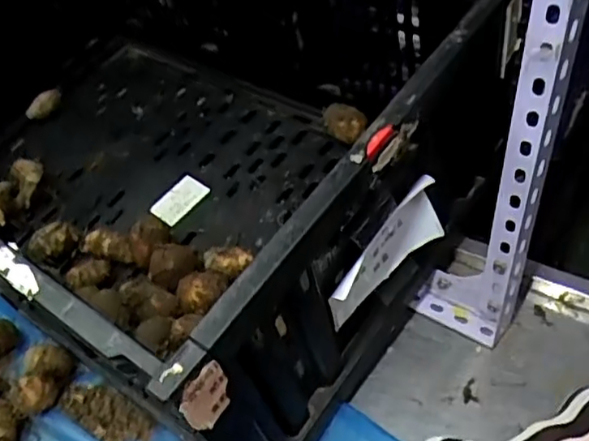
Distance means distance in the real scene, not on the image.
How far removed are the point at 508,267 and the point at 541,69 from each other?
0.182 m

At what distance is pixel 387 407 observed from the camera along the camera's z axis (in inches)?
20.50

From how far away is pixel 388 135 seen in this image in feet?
1.266

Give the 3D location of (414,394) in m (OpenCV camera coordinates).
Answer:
(0.102, 0.149, 0.530)

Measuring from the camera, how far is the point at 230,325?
32.4 cm

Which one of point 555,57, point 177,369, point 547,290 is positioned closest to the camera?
point 177,369

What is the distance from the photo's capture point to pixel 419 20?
524 millimetres

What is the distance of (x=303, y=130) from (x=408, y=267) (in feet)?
0.809

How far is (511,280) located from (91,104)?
574 millimetres

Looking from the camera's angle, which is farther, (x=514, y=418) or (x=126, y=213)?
(x=126, y=213)

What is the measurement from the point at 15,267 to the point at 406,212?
0.286m

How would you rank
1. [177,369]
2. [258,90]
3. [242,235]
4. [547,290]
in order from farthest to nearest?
1. [258,90]
2. [242,235]
3. [547,290]
4. [177,369]

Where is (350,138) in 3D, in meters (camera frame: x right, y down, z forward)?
(0.058, -0.086, 0.646)

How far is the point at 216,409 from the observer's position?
0.346 metres

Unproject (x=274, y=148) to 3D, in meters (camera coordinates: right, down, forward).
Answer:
(-0.022, -0.080, 0.687)

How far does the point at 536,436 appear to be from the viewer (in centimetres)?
32.9

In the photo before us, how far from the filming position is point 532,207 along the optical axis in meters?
0.445

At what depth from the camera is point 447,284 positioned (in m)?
0.573

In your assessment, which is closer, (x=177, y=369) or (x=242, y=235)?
(x=177, y=369)

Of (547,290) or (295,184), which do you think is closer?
(547,290)

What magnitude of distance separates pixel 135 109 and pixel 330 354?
1.462 feet

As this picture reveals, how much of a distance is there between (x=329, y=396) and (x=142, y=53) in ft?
1.885

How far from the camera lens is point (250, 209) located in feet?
2.117
